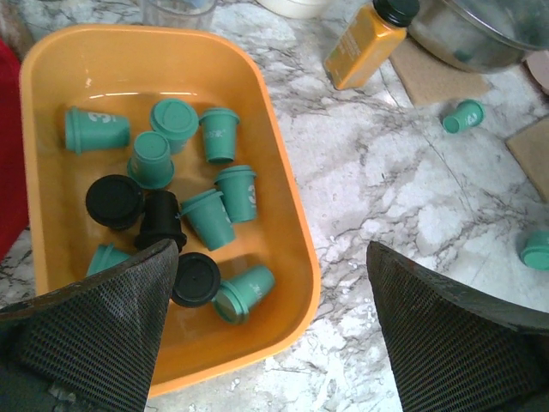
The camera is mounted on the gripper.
Query: Does the gripper lie to the right of the shallow orange-yellow plastic tray at (109, 69) in the frame? (yes/no)
Result: Yes
Query: Would you say my fingertips are to the right of the black cup-shaped coffee capsule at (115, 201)? (yes/no)
Result: Yes
Query: In the image, is the shallow orange-yellow plastic tray at (109, 69) down or up with respect to the black cup-shaped coffee capsule?
Result: up
Query: Moving forward 10 cm, would the gripper's fingertips go farther than the black cup-shaped coffee capsule? (yes/no)
Result: Yes
Query: If the gripper moves 40 cm forward, will its fingertips undershoot the shallow orange-yellow plastic tray at (109, 69)? (yes/no)
Result: No
